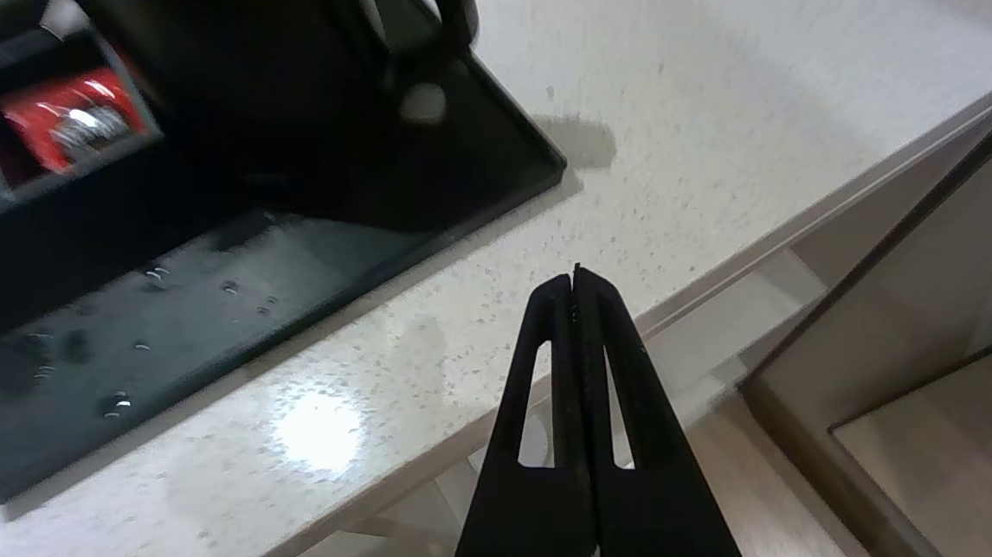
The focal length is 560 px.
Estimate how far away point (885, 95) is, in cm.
35.7
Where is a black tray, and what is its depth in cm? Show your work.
Position in the image: (146, 337)
Edges: (160, 141), (276, 342)
Size in pixels = sqrt((276 - 160)^2 + (342 - 141)^2) = 232 px
Physical size ≈ 12.5 cm
Depth = focal length * physical size / size in pixels = 560 * 12.5 / 232 = 30.2 cm
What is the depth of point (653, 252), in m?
0.321
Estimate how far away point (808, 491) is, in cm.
104.3
